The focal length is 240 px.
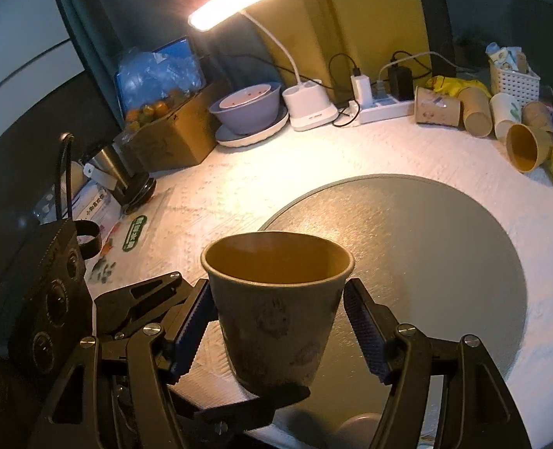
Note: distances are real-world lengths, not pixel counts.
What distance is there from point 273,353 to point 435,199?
25.5 centimetres

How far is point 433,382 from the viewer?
12.5 cm

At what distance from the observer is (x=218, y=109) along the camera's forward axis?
47.6 cm

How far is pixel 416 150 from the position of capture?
31.6 cm

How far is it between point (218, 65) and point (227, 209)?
17.42 inches

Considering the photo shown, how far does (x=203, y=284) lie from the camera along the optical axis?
11.0cm

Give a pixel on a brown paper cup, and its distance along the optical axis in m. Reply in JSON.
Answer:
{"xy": [278, 314], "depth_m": 0.090}

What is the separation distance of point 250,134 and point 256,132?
1.6cm

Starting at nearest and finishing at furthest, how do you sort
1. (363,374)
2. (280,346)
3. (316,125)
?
(280,346), (363,374), (316,125)

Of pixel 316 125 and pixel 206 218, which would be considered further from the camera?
pixel 316 125

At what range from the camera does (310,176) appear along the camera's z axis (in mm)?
354

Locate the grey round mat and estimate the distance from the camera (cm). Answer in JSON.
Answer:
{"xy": [438, 244], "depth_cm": 20.3}

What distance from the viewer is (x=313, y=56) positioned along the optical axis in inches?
15.91

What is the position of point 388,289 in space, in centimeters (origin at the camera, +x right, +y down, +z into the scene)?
(10.2, 6.0, 19.7)

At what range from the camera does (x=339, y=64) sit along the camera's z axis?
415 mm

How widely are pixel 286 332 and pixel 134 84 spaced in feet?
2.091

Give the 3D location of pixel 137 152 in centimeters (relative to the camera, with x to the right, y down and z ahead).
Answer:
(-36.1, -18.4, 52.3)

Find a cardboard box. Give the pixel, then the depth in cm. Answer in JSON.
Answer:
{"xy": [166, 140], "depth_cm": 46.4}

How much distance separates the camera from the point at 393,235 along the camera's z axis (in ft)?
0.767

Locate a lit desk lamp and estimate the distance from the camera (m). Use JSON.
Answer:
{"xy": [306, 108], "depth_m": 0.474}

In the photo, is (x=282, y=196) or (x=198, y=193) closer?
(x=282, y=196)
